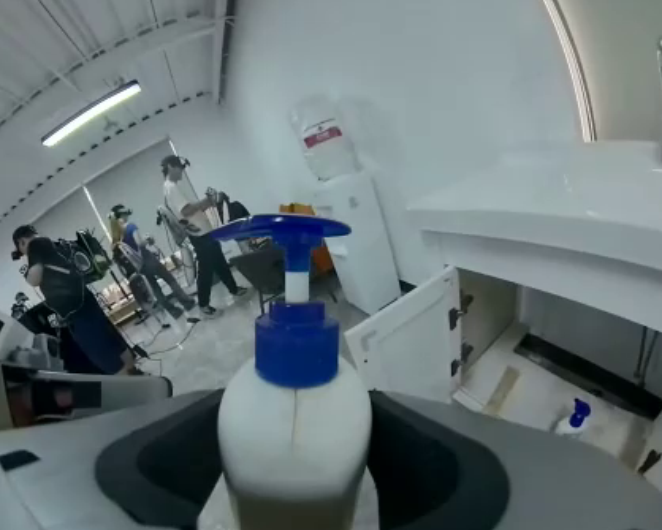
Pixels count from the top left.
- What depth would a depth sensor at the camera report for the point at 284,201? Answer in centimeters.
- 294 cm
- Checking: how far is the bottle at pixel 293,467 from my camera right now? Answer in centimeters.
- 6 cm
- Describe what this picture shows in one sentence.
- A white bottle with a blue pump top is seen up close at the gripper, with an open white cabinet on the right and several people standing with equipment in a white-walled room behind it.
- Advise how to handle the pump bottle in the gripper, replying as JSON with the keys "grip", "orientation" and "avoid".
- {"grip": "hold the body firmly but gently from both sides", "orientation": "keep it upright with the pump on top", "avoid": "pressing down on the pump head or squeezing too hard"}
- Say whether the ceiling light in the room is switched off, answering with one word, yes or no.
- No
